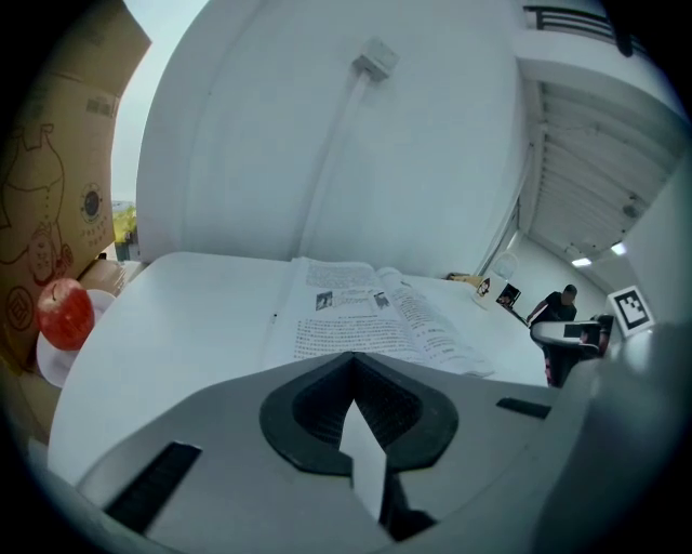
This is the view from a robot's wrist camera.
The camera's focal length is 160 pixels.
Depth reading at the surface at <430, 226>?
64 cm.
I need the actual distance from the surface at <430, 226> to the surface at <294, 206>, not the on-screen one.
57 cm.
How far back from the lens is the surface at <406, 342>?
20 cm.
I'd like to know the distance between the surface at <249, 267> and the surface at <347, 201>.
28 cm.
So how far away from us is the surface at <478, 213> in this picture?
86 cm.
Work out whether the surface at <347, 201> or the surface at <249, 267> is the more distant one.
The surface at <347, 201>.
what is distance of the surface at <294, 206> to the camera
34 cm.
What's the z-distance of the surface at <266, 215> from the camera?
32 cm.
